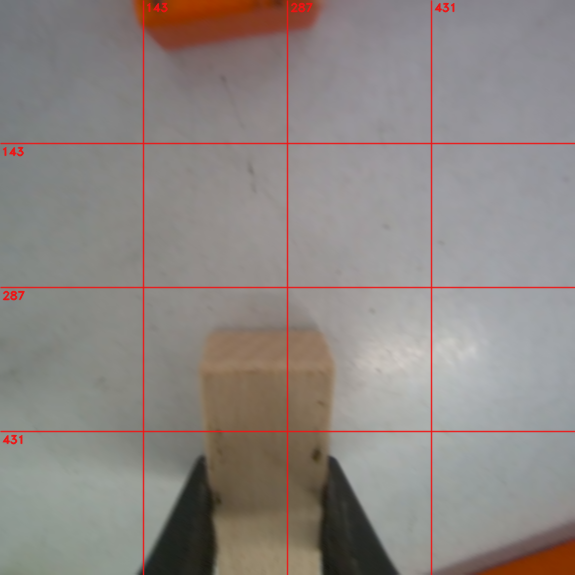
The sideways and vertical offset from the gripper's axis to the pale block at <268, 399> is 1 mm right and 37 mm up.
